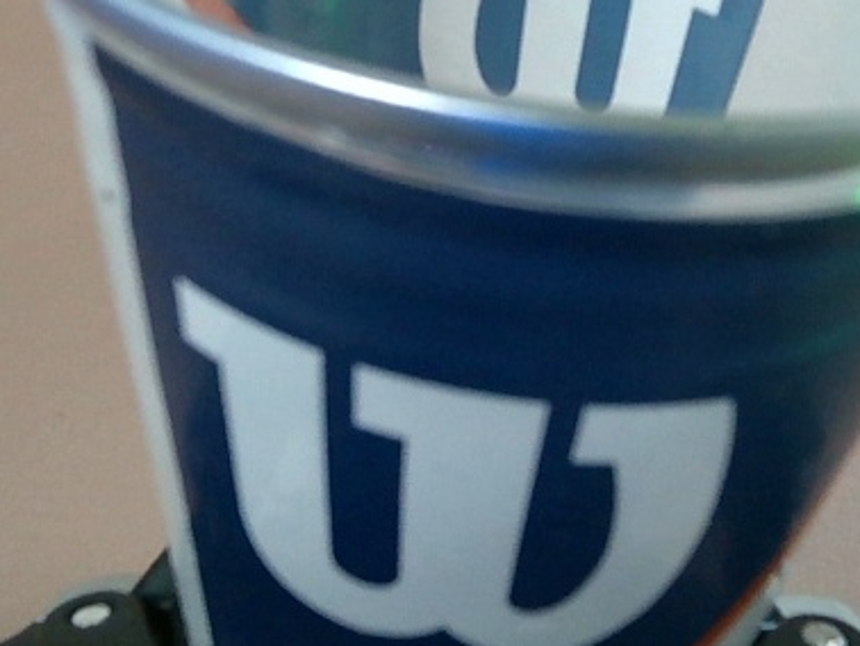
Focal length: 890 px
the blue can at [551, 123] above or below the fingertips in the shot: above
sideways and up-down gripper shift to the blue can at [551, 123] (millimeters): right by 13, then up by 78
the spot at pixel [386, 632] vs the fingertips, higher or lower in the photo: lower
